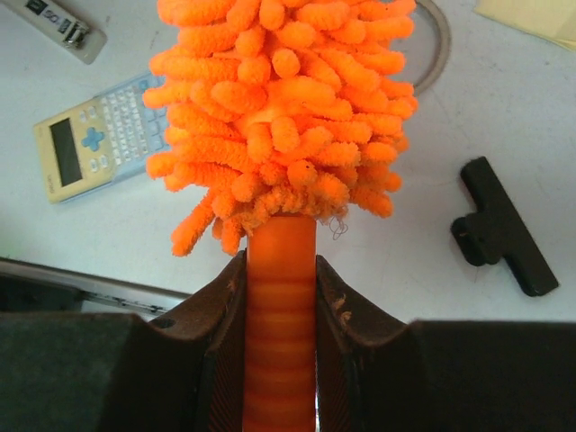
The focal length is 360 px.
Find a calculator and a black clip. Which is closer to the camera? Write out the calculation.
Calculator: at (96, 144), depth ≈ 30.3 cm
Black clip: at (489, 234), depth ≈ 23.5 cm
Depths: 23.5 < 30.3
Closer: black clip
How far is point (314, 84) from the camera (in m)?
0.11
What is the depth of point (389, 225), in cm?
26.4
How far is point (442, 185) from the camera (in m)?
0.26
